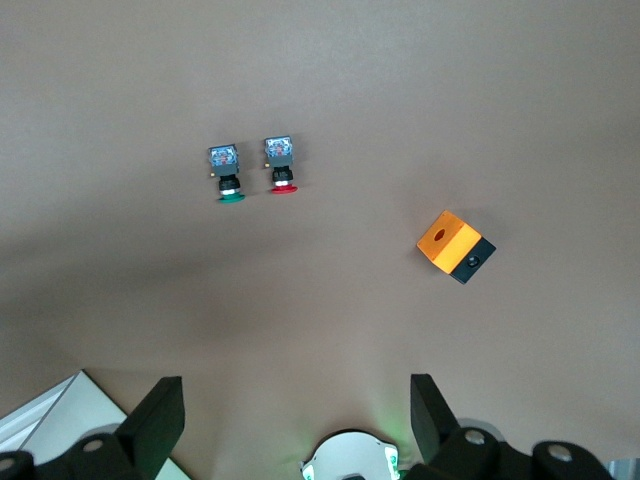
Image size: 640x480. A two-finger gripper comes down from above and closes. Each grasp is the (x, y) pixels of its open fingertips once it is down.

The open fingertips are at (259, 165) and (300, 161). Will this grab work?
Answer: Yes

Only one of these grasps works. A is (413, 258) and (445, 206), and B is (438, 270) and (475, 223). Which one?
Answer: B

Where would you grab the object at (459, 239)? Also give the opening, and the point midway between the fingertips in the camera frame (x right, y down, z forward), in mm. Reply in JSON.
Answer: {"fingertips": [[434, 268], [477, 225]], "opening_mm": 88, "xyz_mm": [199, 9, 576]}

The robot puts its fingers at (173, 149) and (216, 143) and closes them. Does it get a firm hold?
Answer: No

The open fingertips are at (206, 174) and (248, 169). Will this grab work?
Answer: Yes

